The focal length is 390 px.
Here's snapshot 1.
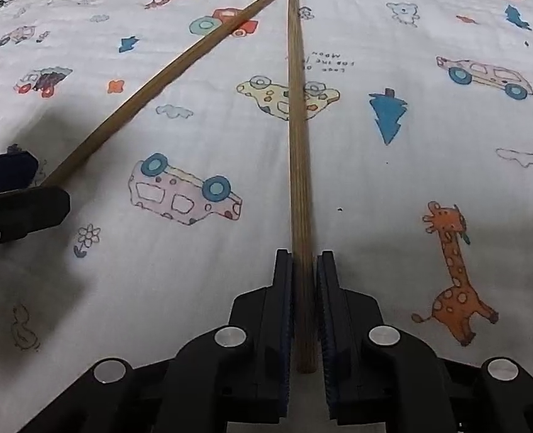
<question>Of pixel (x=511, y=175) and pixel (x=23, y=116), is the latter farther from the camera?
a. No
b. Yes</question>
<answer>b. Yes</answer>
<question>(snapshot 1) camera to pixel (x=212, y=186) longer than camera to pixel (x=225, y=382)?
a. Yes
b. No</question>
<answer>a. Yes</answer>
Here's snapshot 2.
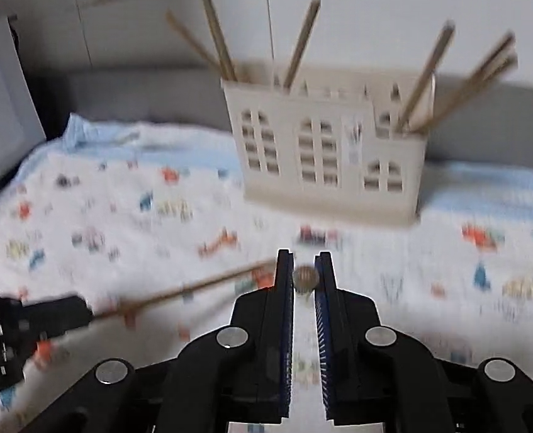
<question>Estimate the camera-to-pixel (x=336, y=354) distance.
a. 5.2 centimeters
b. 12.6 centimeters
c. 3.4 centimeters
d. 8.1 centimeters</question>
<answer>d. 8.1 centimeters</answer>
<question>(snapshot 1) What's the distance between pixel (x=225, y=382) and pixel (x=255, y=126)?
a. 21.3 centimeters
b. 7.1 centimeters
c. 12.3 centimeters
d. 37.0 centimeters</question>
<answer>c. 12.3 centimeters</answer>
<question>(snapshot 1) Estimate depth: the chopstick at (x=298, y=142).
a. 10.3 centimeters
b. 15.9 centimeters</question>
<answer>b. 15.9 centimeters</answer>
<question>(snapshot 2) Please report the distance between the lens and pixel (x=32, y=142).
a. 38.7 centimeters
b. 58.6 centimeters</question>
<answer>b. 58.6 centimeters</answer>
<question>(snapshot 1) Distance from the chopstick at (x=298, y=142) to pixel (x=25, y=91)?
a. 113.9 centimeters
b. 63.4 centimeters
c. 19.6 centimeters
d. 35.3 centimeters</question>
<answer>c. 19.6 centimeters</answer>
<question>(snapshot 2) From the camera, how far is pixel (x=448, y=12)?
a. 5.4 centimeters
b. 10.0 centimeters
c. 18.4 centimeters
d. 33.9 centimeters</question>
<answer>d. 33.9 centimeters</answer>
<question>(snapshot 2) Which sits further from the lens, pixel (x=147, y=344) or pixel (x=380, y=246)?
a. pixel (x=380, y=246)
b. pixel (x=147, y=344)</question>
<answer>a. pixel (x=380, y=246)</answer>
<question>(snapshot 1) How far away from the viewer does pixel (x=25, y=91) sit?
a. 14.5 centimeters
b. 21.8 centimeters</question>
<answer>b. 21.8 centimeters</answer>
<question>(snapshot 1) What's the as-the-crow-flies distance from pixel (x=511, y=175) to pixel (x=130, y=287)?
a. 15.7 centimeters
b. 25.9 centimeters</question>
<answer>a. 15.7 centimeters</answer>
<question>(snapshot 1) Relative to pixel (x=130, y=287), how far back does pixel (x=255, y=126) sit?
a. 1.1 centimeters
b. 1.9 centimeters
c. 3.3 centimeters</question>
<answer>c. 3.3 centimeters</answer>
